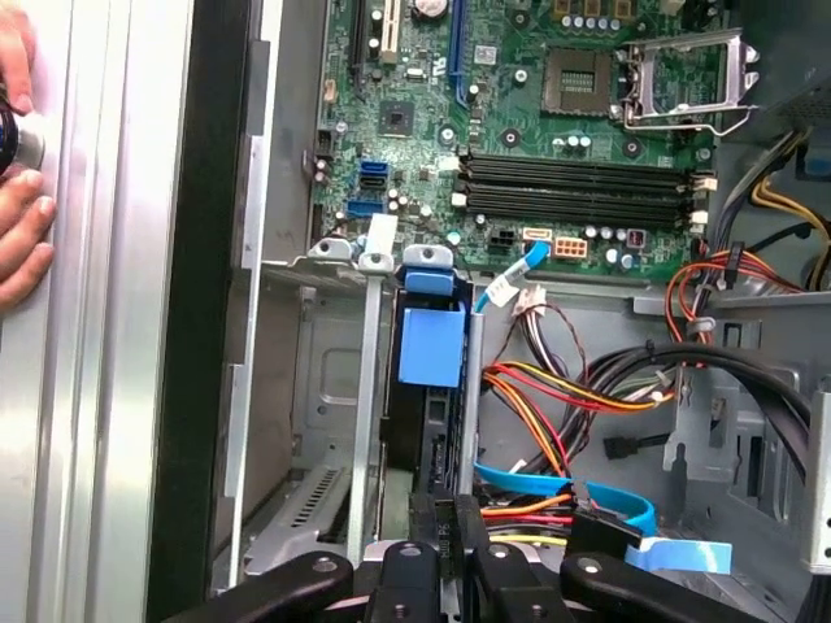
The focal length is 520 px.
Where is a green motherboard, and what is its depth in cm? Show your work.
Pixel: (488, 133)
Endpoints: (319, 121), (712, 143)
Apparent size = √((712 − 319)² + (143 − 121)²) = 394 px
Real size ≈ 24.3 cm
Depth = focal length × real size / apparent size = 520 × 24.3 / 394 = 32.1 cm
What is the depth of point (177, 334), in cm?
16.4
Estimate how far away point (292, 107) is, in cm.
27.4
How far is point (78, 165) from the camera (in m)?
0.344
